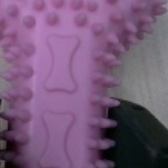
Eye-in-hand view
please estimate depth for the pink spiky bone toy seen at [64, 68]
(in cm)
7.8 centimetres.
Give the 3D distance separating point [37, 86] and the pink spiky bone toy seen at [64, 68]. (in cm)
0.7 centimetres.
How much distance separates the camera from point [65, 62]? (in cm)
7.8 centimetres.
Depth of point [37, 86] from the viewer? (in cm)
7.8 centimetres.
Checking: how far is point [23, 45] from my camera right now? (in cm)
7.8 centimetres.
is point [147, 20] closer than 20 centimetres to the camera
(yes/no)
Yes.
